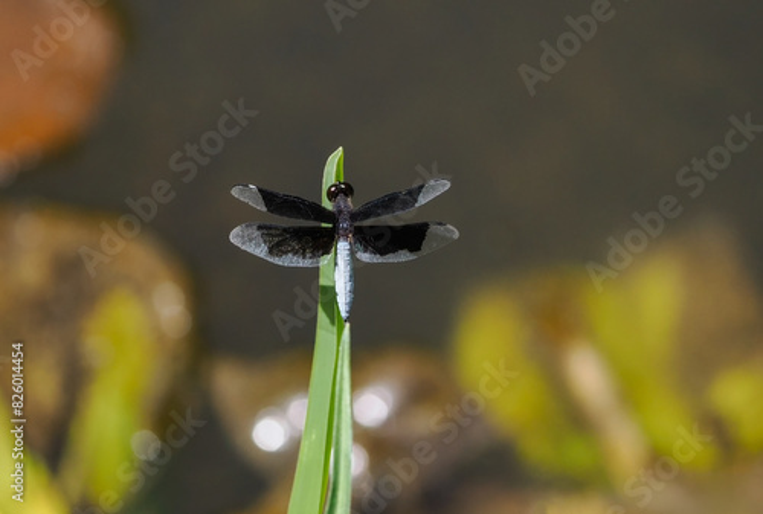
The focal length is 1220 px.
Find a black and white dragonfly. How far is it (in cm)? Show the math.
Pixel: (341, 231)
Opposite edges: (231, 232), (457, 231)
Size in pixels = √((457 − 231)² + (232 − 231)²) = 226 px
True size ≈ 6.5 cm
Distance = focal length × true size ÷ size in pixels = 1220 × 6.5 ÷ 226 = 35.1 cm
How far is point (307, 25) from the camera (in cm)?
48.0
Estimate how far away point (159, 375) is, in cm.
42.4
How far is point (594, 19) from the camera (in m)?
0.49
